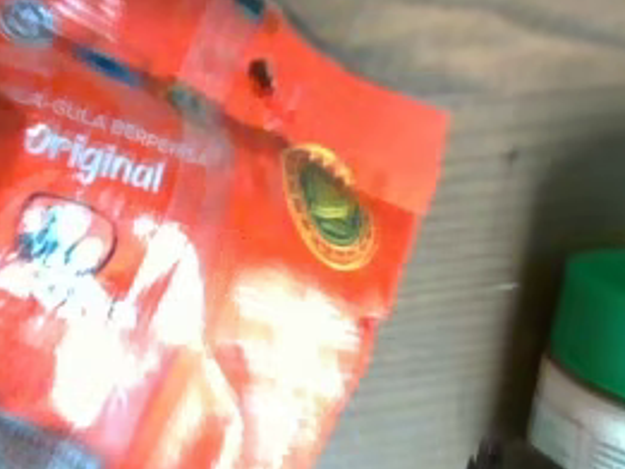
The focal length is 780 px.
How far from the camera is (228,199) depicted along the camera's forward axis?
5.68 inches

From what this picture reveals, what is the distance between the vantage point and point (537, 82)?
0.205m

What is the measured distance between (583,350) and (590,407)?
0.013 m

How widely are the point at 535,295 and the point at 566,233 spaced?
0.74 inches

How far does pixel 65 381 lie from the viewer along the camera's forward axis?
13.7cm

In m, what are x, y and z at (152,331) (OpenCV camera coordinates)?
(-0.030, 0.018, 0.141)

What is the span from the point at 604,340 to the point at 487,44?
0.075 metres

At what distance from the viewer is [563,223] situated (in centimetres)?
22.0

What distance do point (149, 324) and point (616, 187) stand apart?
14.3 centimetres

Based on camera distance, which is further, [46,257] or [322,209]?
[322,209]

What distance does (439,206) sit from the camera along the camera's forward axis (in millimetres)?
203

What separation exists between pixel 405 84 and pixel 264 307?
0.071m

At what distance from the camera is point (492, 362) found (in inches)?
8.80

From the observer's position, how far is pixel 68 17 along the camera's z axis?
12.8 centimetres

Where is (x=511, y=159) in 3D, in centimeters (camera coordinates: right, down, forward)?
(5.0, -2.0, 20.8)

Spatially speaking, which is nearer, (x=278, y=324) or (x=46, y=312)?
(x=46, y=312)

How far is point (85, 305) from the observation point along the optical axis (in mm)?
135

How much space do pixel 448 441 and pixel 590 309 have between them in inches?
2.26

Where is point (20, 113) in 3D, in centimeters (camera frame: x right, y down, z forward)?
(-5.0, -2.1, 12.7)

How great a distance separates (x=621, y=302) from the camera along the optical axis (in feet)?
0.611

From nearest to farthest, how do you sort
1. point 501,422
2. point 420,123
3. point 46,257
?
1. point 46,257
2. point 420,123
3. point 501,422

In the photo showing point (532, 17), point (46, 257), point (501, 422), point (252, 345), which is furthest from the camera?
point (501, 422)

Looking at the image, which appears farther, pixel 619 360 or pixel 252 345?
pixel 619 360
